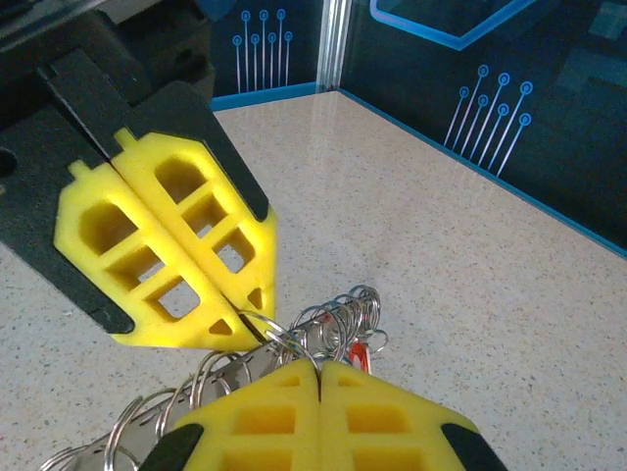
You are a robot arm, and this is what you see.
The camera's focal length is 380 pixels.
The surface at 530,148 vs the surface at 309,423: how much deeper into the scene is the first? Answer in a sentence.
How much farther the surface at 530,148 is than the surface at 309,423 from the camera: 49.9 cm.
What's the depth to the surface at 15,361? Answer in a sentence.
Judging by eye, the surface at 15,361 is 29.4 cm from the camera.
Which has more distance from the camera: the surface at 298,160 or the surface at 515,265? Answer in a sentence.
Comparing how far the surface at 515,265 and the surface at 298,160 are from the camera, the farther is the surface at 298,160.
